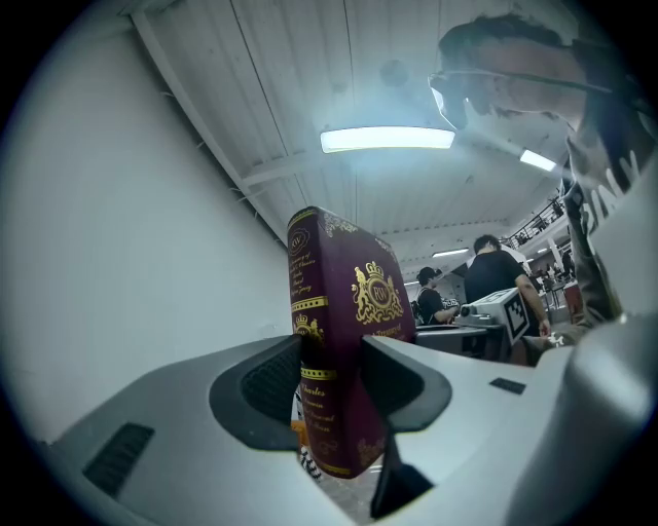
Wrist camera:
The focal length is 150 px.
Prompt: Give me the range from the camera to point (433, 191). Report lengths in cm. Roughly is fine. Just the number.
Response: 198

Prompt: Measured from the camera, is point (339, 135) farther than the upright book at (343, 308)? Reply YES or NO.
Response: YES.

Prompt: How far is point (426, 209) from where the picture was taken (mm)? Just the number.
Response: 2376

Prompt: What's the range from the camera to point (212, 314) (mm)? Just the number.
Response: 1040

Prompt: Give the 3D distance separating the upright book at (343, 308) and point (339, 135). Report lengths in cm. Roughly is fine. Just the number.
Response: 130

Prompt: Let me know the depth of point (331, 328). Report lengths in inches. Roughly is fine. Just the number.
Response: 4

